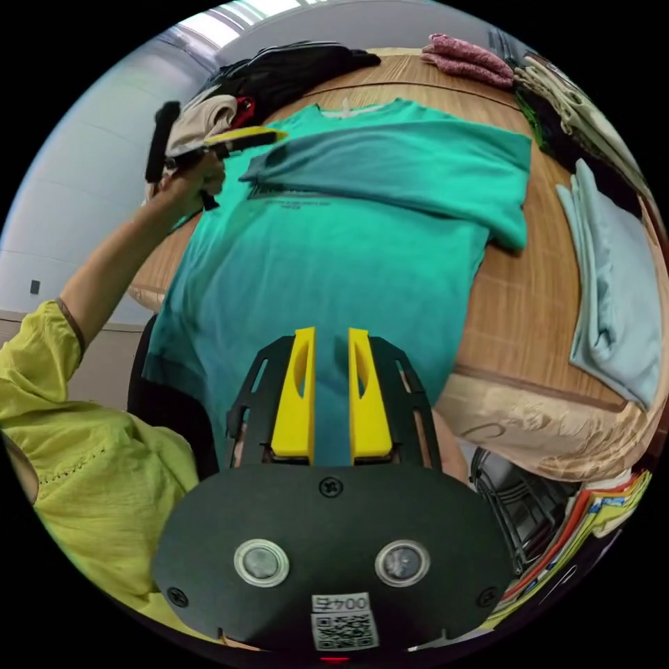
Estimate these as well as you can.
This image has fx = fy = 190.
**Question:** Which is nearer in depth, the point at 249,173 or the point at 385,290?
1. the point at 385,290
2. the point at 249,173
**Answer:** 1

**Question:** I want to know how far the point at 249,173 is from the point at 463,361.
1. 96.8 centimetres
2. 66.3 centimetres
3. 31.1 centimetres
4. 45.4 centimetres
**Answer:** 2

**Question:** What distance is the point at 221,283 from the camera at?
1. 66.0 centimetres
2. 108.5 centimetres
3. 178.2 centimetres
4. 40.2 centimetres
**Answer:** 4

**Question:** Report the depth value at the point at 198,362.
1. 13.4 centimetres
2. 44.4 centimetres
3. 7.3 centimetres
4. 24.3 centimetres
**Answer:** 2

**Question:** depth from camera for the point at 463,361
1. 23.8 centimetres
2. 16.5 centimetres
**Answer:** 1

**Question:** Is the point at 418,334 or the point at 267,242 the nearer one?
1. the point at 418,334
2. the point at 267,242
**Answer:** 1

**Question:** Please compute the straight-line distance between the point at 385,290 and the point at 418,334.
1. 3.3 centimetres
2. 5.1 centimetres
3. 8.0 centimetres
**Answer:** 3

